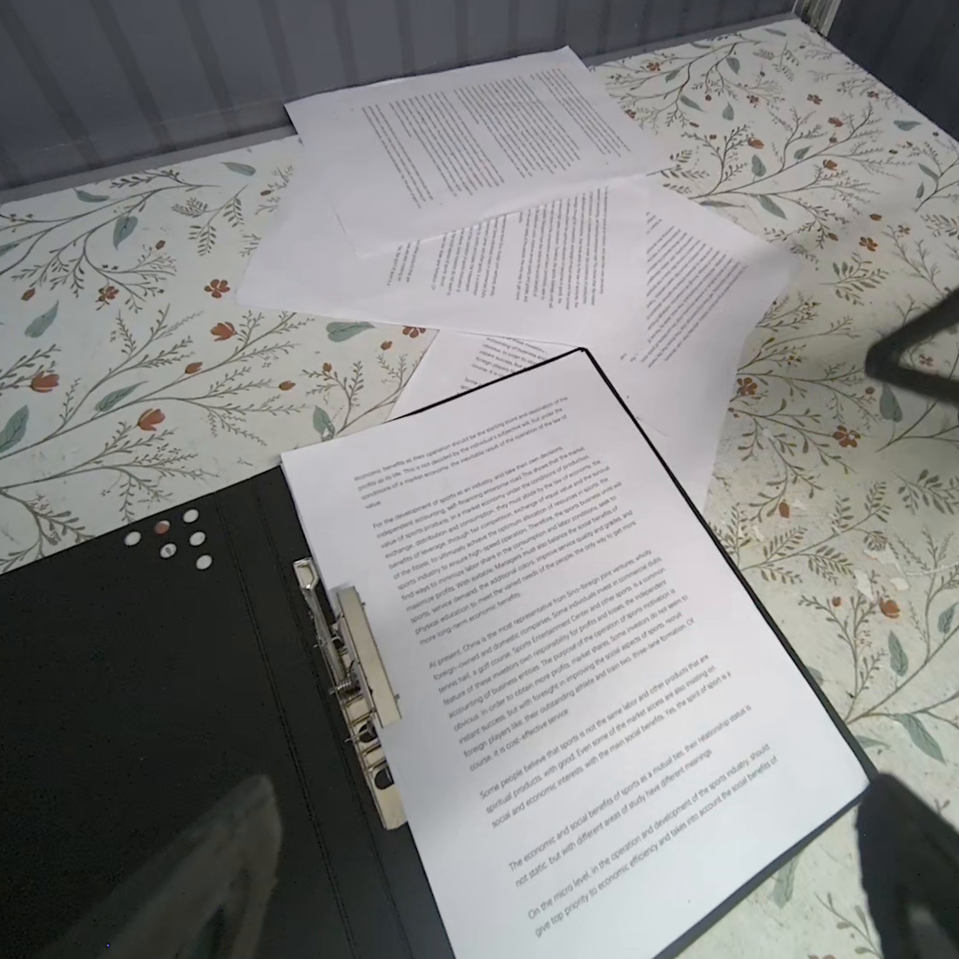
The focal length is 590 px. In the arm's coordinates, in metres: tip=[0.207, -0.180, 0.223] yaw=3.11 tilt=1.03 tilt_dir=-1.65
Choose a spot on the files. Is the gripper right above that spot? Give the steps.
Files: at (589, 640)
Going straight down, the gripper lands at: (523, 850)
Gap right in the image ≈ 0.034 m
Gap up in the image ≈ 0.093 m
Image right, in the arm's axes = (cos(yaw), sin(yaw)) = (cos(3.11), sin(3.11)) = (-1.000, 0.032)
Image up, in the arm's axes = (-sin(yaw), cos(yaw)) = (-0.032, -1.000)
Move = gap right · image right + gap up · image up = 0.034 · (-1.000, 0.032) + 0.093 · (-0.032, -1.000) = (-0.037, -0.092) m
New position = tip + move = (0.207, -0.180) + (-0.037, -0.092) = (0.170, -0.272) m
Distance to move = √((-0.037)² + (-0.092)²) = 0.099 m
Lined up (within 0.02 m)? 0.099 ≥ 0.02, so no
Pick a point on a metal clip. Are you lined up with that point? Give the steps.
Metal clip: at (358, 666)
Going straight down, the gripper lands at: (523, 850)
Gap right in the image ≈ -0.084 m
Gap up in the image ≈ 0.073 m
Image right, in the arm's axes = (cos(yaw), sin(yaw)) = (cos(3.11), sin(3.11)) = (-1.000, 0.032)
Image up, in the arm's axes = (-sin(yaw), cos(yaw)) = (-0.032, -1.000)
Move = gap right · image right + gap up · image up = -0.084 · (-1.000, 0.032) + 0.073 · (-0.032, -1.000) = (0.082, -0.076) m
New position = tip + move = (0.207, -0.180) + (0.082, -0.076) = (0.289, -0.256) m
Distance to move = √(0.082² + (-0.076)²) = 0.112 m
Lined up (within 0.02 m)? 0.112 ≥ 0.02, so no
